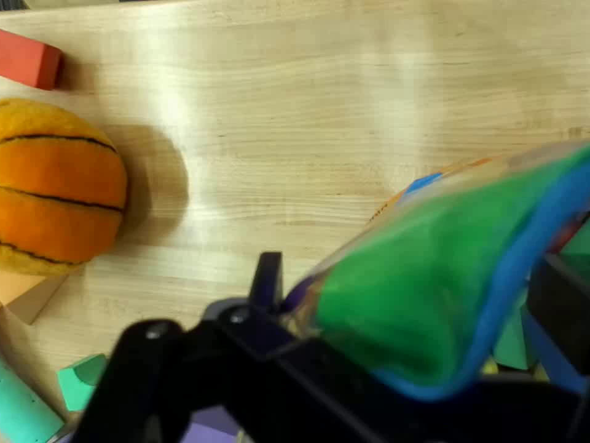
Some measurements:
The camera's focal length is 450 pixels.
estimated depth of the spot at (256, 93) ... 34 centimetres
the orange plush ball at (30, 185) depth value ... 32 centimetres
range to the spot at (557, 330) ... 14 centimetres
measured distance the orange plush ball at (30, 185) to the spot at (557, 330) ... 32 centimetres
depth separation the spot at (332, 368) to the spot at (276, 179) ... 26 centimetres
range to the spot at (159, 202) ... 38 centimetres
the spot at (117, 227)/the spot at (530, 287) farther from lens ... The spot at (117, 227)
